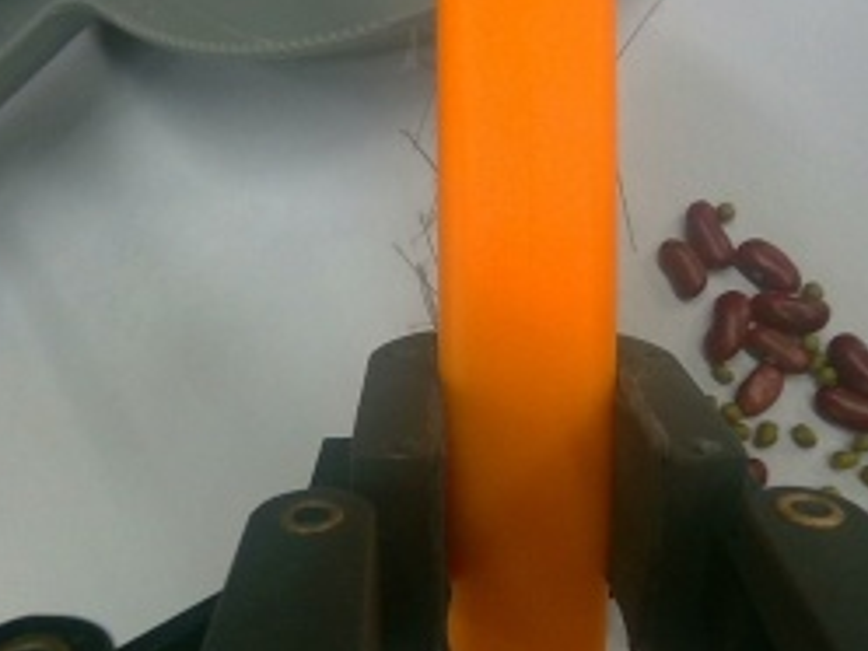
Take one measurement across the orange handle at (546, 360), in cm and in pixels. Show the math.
Actual size ≈ 1.8 cm
Edges: (442, 360), (614, 360)
Size in pixels = 614 - 442 = 172 px
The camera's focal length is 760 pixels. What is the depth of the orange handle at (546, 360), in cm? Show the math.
Distance from the camera = focal length × actual size / size in pixels = 760 × 1.8 / 172 = 8.0 cm
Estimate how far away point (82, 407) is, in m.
0.214
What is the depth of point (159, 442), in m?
0.206
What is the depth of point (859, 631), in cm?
5.3
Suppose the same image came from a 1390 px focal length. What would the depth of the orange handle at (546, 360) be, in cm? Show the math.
Distance from the camera = focal length × actual size / size in pixels = 1390 × 1.8 / 172 = 14.5 cm
